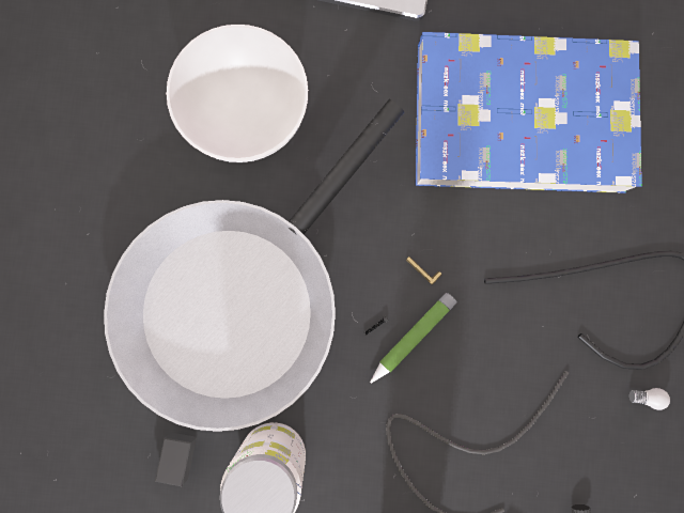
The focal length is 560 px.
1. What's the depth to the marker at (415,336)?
0.621 m
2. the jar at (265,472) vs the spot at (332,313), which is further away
the spot at (332,313)
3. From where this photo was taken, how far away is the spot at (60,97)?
0.652 m
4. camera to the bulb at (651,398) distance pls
0.619 m
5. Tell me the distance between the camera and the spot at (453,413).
0.631 m
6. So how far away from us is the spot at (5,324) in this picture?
0.626 m
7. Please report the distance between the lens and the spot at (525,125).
0.629 m
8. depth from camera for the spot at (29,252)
0.634 m
